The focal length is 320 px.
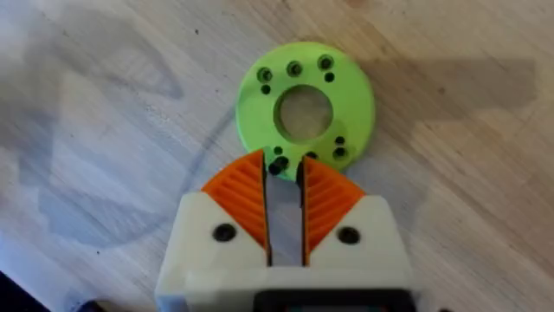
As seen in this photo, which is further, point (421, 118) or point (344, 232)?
point (421, 118)

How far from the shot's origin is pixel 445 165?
21.2cm

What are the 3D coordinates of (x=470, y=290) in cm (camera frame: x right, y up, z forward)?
(13.7, -10.0, 22.8)

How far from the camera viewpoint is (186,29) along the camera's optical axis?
217mm

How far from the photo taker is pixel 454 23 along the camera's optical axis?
0.637 feet

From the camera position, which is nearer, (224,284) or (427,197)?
(224,284)

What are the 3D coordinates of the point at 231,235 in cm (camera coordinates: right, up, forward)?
(-2.3, -3.9, 14.8)

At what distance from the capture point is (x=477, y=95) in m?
0.20

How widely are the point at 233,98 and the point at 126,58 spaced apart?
0.272 feet

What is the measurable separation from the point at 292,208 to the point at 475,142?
131 millimetres

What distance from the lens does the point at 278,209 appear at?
0.24 metres

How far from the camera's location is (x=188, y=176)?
9.45 inches

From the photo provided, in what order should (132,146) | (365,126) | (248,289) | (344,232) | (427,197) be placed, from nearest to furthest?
(248,289) < (344,232) < (365,126) < (427,197) < (132,146)

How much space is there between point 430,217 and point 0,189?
0.34 meters

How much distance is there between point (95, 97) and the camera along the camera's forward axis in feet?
0.78

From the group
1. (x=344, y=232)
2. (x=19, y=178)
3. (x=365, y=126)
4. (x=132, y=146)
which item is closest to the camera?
(x=344, y=232)

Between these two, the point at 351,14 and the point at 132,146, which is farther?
the point at 132,146

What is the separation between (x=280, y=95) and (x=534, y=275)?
0.21 meters

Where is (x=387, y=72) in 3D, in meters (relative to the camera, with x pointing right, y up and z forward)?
(0.069, 0.051, 0.205)

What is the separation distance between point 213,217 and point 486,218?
0.18 meters

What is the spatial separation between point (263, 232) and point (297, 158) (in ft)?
0.22

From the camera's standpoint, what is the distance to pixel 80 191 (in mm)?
256

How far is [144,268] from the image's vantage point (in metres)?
0.26
